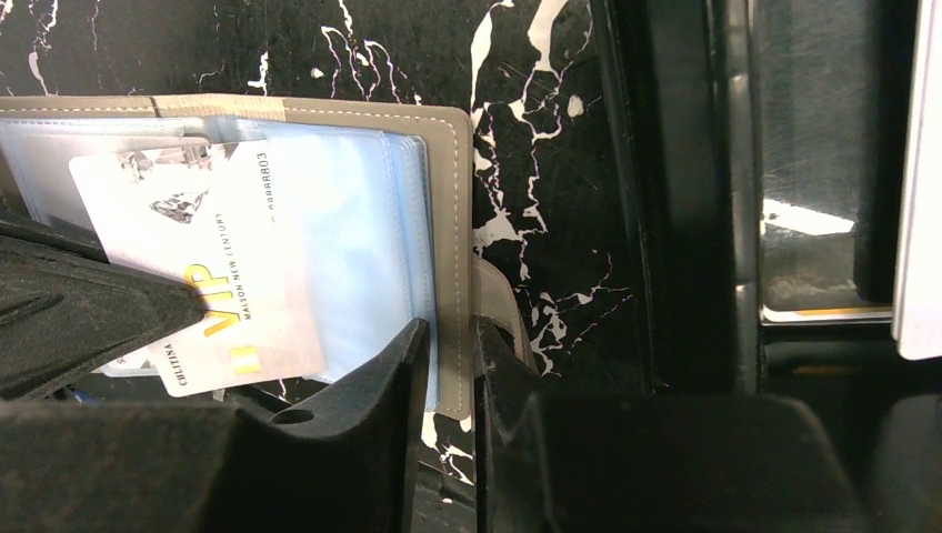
Q1. Side of the pale credit card at <181, 202> with respect to the end effector: left or right?
A1. left

Q2. would 4 centimeters of forward travel leave the gripper short of the pale credit card at <181, 202>
Return a boolean.
A2. False

